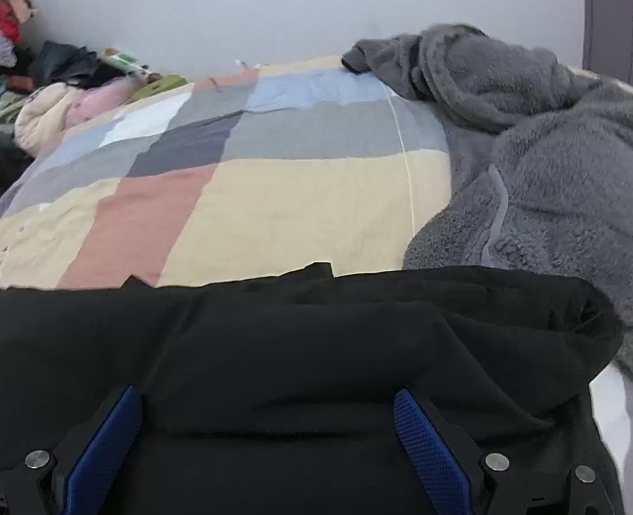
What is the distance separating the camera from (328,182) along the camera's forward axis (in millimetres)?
395

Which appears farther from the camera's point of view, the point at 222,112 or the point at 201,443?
the point at 222,112

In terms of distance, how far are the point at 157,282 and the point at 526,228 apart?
1.150ft

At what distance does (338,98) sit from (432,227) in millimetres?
346

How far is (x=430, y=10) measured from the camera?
1229 mm

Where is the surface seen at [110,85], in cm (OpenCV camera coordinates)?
(-93.8, -85.7, 132.0)

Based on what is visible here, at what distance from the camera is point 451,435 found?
8.1 cm

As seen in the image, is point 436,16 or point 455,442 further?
point 436,16

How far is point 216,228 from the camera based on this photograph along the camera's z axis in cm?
37.6

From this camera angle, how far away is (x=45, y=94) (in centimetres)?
118.8

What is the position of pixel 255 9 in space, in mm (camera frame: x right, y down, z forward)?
(-225, -1137, 1288)

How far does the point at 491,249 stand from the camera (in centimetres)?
24.9

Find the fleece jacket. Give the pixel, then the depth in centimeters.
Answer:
(552, 167), 25.0 centimeters

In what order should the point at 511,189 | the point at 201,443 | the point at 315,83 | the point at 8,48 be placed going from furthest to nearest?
the point at 8,48
the point at 315,83
the point at 511,189
the point at 201,443

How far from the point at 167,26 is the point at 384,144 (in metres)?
1.55

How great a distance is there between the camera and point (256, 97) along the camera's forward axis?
23.71 inches

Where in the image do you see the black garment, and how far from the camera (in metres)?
[267, 343], 0.115 metres

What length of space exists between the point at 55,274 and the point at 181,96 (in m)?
0.51

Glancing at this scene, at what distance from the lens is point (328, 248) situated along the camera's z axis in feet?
1.08
